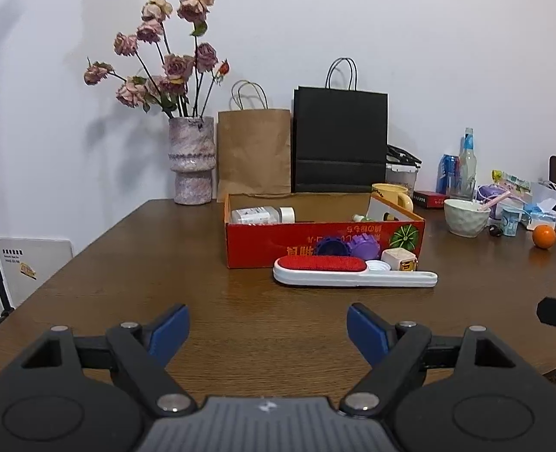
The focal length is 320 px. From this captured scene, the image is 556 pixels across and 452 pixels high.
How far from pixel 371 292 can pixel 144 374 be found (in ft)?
1.27

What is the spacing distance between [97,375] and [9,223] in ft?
3.76

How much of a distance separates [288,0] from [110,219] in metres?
0.90

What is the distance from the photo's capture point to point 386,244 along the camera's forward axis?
1.640 feet

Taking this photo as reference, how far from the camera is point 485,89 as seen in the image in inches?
35.04

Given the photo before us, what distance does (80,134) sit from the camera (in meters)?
0.88

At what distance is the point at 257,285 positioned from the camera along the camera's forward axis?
43.3cm

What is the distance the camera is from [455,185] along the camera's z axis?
917 millimetres

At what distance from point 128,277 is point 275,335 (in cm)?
24.7

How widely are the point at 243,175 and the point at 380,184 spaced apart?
371 millimetres

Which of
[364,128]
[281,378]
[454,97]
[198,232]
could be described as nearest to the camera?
[281,378]

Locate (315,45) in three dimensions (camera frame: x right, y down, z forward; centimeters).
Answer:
(11.3, -53.6, 84.5)

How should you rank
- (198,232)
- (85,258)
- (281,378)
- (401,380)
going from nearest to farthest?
(401,380) < (281,378) < (85,258) < (198,232)

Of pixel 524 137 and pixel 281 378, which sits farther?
pixel 524 137

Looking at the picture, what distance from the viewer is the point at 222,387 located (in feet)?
0.82

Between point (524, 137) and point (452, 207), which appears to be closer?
point (452, 207)

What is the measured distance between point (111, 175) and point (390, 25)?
1.01 metres

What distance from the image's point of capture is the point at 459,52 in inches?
33.50

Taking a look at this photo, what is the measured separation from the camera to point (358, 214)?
0.72 meters

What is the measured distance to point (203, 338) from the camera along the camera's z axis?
0.32 metres

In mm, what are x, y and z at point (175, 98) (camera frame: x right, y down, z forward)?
(-263, -331, 758)

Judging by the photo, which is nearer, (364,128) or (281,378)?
(281,378)

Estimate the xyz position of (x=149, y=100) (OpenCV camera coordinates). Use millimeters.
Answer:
(-327, -322, 732)
